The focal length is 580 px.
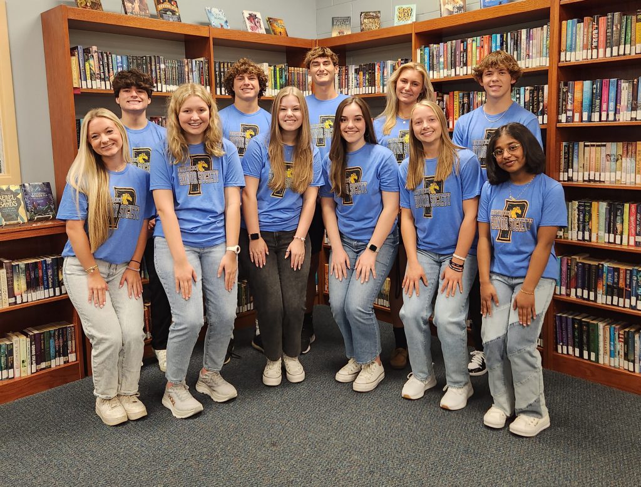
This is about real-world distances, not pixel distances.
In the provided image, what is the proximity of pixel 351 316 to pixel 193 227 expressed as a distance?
0.91 metres

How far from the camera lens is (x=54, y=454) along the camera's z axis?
8.05 feet

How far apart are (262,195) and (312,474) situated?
1.41m

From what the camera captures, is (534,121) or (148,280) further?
(148,280)

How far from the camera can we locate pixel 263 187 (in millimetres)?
3021

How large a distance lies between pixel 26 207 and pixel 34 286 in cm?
43

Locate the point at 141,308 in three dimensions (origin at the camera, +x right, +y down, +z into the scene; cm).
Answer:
(-85, 31, 278)

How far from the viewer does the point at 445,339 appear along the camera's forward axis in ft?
9.05

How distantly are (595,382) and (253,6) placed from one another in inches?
138

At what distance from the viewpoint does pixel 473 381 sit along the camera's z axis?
3.09m

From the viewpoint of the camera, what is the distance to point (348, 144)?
3037 millimetres

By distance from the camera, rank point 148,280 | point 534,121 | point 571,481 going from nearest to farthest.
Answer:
point 571,481 < point 534,121 < point 148,280

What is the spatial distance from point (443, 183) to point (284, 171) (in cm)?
81

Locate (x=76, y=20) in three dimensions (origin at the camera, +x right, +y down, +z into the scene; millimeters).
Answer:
(-1350, -1236, 3232)

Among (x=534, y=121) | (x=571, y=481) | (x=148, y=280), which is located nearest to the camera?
(x=571, y=481)

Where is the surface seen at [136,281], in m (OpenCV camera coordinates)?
(-0.87, 0.18, 2.76)

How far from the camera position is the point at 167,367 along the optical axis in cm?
275

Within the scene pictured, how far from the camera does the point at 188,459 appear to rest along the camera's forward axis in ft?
7.81

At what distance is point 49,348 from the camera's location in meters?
3.15

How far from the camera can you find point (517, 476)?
2.21 metres

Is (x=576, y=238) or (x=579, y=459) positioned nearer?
(x=579, y=459)

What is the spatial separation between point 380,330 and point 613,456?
1.80m
